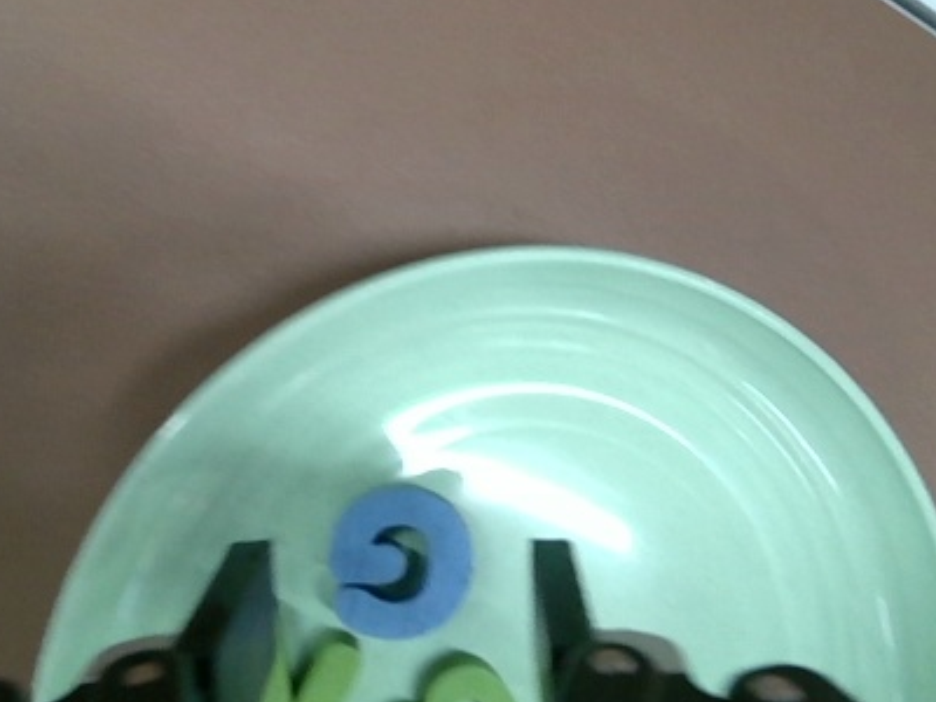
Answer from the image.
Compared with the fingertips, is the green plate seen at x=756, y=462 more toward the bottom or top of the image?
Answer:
top
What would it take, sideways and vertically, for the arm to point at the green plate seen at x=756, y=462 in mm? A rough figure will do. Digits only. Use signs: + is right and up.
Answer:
(+78, +9)
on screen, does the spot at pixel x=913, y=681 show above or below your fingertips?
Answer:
below
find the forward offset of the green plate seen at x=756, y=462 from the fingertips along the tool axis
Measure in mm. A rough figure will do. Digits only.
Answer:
39
